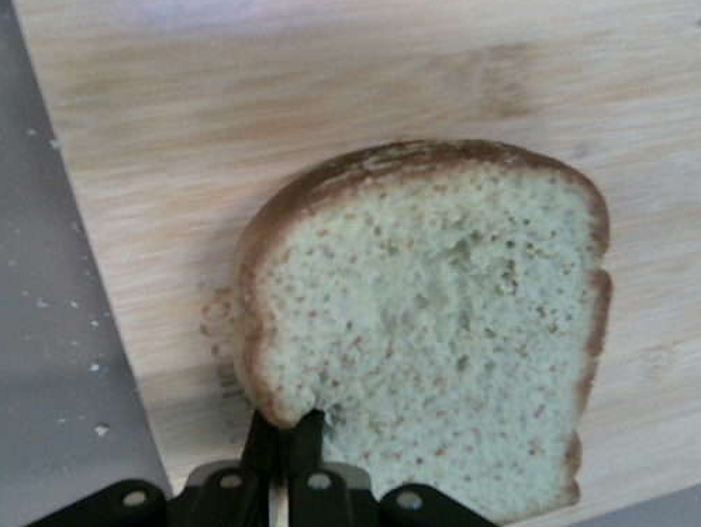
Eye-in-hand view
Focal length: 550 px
Which sits further from the lens, the wooden cutting board at column 294, row 45 or the surface at column 620, row 336?
=> The surface at column 620, row 336
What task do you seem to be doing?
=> Picking up or moving bread
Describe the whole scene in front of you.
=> A slice of bread with a brown crust lies on a light wooden board, with my black gripper at its lower left edge. The board rests on a grey surface, and pale crumbs are scattered on the grey area to the left.
Depth reading at the surface at column 28, row 0?
=> 104 millimetres
Tell me the distance between the camera and the surface at column 127, row 255.
=> 134 millimetres
Distance from the wooden cutting board at column 294, row 45 to the surface at column 497, row 154?
=> 55 millimetres
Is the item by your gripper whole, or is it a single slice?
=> A single slice
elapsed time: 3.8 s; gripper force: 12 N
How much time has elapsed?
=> The elapsed time is 3.8 s.
